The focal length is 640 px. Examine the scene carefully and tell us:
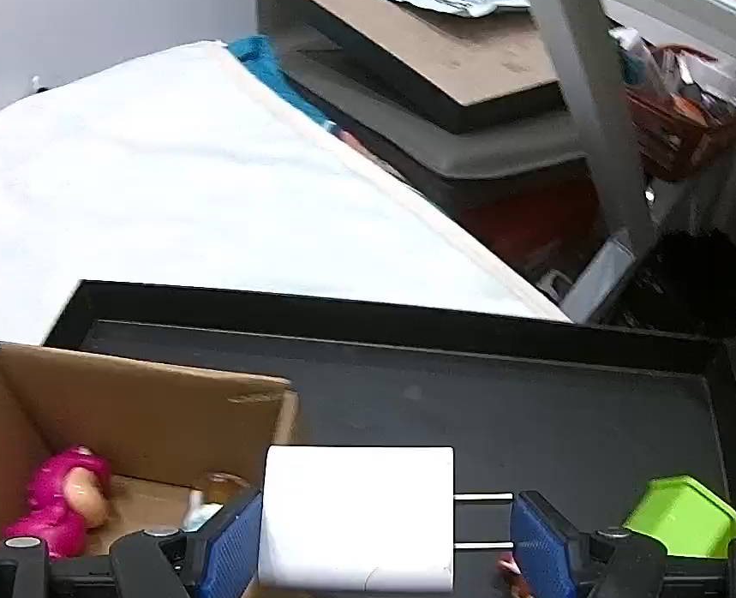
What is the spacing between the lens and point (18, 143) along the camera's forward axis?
558mm

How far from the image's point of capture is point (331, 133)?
55.3cm

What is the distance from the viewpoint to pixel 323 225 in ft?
1.474

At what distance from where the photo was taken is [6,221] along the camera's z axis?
46.5cm

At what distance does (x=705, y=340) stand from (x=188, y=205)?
0.372 meters

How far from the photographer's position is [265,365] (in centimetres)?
35.4

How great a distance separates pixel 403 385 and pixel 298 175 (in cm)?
22.1

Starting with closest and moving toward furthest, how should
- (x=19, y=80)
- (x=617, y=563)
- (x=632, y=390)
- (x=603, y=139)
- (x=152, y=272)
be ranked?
(x=617, y=563) → (x=632, y=390) → (x=152, y=272) → (x=603, y=139) → (x=19, y=80)

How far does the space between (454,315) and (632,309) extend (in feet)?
1.439

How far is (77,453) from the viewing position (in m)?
0.269

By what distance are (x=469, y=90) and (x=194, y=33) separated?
1167 mm

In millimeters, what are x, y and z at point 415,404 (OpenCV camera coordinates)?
(25, 56, 335)

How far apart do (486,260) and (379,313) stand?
4.19 inches

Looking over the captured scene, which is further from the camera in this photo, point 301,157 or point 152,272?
point 301,157

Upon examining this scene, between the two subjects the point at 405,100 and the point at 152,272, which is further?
the point at 405,100

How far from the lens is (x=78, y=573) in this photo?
83 millimetres

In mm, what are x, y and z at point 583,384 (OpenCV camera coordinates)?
(121, 47, 343)

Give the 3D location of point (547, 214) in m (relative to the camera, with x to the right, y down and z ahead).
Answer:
(0.209, -0.101, 0.723)

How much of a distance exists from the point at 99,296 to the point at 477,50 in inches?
20.61

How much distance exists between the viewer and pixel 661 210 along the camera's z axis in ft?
2.157

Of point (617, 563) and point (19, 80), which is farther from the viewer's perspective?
point (19, 80)

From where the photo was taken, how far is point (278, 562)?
0.396 ft

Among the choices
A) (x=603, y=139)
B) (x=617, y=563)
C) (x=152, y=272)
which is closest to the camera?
(x=617, y=563)
